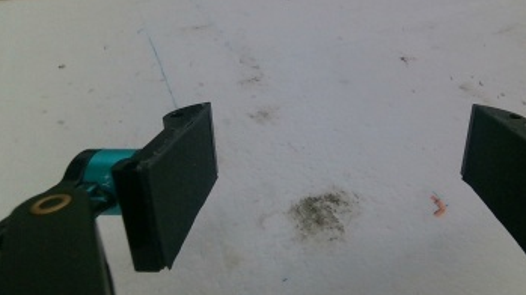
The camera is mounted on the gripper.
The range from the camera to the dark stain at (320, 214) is 14.7 centimetres.
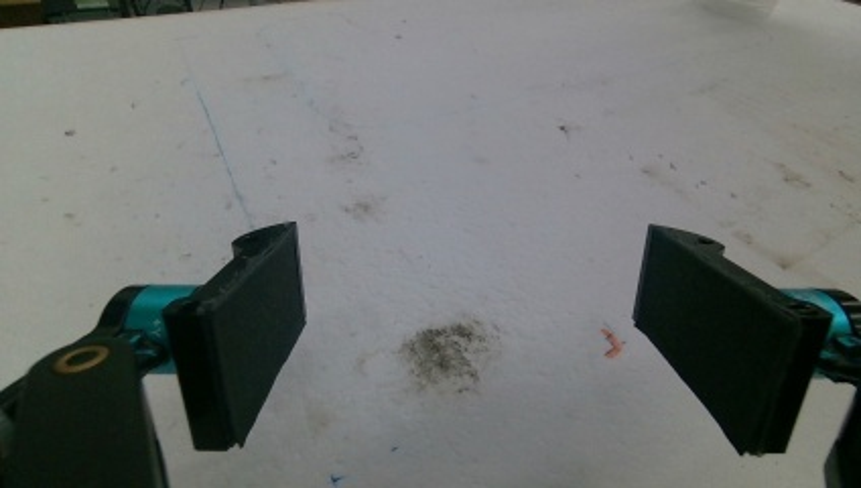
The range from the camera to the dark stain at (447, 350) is 14.1 centimetres.
